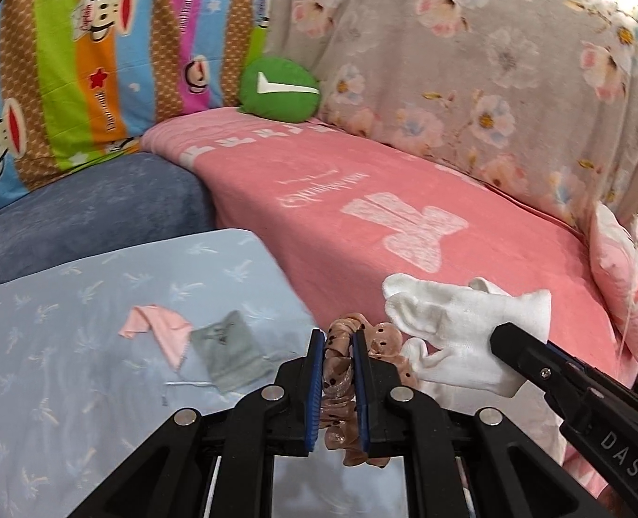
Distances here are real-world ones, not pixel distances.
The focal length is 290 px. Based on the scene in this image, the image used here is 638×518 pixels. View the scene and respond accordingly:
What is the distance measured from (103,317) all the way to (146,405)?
15.3 centimetres

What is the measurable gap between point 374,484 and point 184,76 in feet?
3.839

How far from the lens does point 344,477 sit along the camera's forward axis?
221mm

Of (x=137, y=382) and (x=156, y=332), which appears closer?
(x=137, y=382)

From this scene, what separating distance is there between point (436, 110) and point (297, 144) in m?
0.496

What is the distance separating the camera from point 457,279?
438 mm

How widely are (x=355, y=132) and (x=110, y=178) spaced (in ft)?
3.064

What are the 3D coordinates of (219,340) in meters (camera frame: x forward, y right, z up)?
(0.323, -0.120, -0.097)

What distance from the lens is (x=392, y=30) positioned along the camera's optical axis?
75.7 centimetres

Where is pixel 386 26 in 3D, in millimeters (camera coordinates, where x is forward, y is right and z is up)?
(760, 219, 836)

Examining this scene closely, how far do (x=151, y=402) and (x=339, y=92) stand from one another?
1.160 metres

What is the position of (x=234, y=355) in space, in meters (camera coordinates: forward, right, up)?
(0.308, -0.098, -0.110)

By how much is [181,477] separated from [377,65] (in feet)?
3.769

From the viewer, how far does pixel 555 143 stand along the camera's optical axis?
24.41 inches

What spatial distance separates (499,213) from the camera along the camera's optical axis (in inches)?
27.10

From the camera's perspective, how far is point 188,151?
2.353 feet

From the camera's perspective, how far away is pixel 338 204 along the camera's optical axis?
55.7 centimetres

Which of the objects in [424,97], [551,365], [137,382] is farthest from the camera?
[424,97]

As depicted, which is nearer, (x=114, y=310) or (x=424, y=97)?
(x=114, y=310)

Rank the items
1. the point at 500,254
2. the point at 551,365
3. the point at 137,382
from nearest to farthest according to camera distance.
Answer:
the point at 551,365 → the point at 137,382 → the point at 500,254

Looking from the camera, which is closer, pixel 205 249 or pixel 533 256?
pixel 205 249

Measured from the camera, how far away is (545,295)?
0.121 meters

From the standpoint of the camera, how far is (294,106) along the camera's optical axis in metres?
1.075
